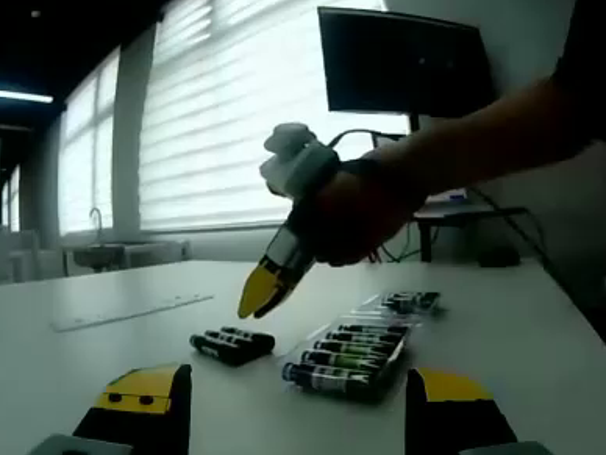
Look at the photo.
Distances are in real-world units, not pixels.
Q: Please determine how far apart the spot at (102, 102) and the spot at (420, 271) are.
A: roughly 313.1 cm
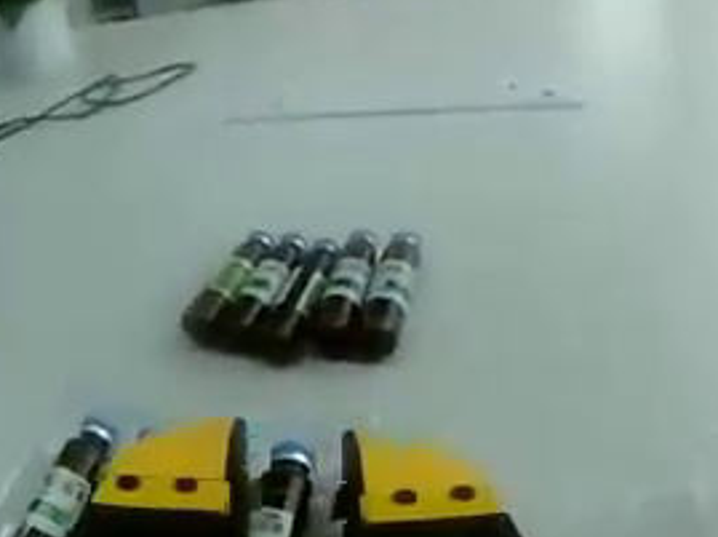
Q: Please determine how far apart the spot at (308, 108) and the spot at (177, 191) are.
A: roughly 14.7 cm
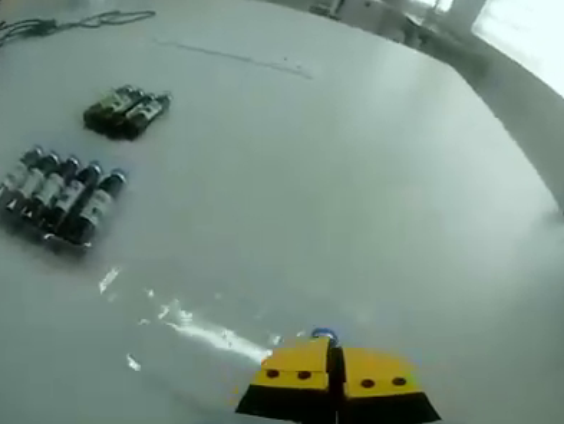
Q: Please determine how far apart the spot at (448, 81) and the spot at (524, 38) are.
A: roughly 87.0 cm
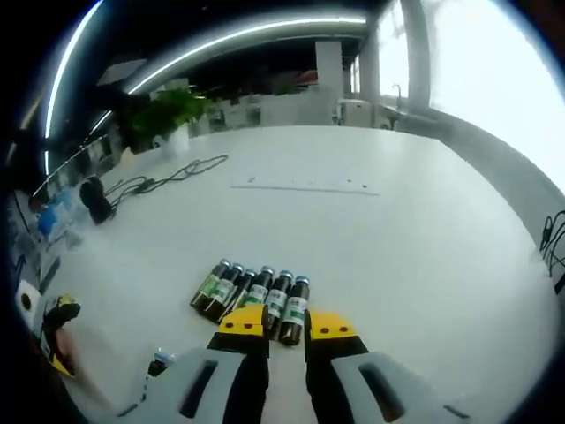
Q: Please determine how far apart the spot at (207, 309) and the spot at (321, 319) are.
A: roughly 12.5 cm
